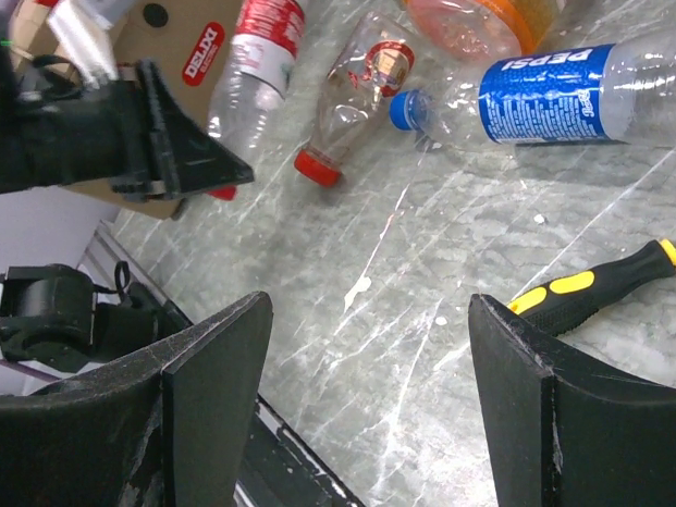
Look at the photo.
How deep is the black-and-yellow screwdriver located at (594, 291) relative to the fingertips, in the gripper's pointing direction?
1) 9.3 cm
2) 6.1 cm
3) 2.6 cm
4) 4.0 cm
2)
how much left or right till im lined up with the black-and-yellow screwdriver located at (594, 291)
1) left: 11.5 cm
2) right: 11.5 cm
2)
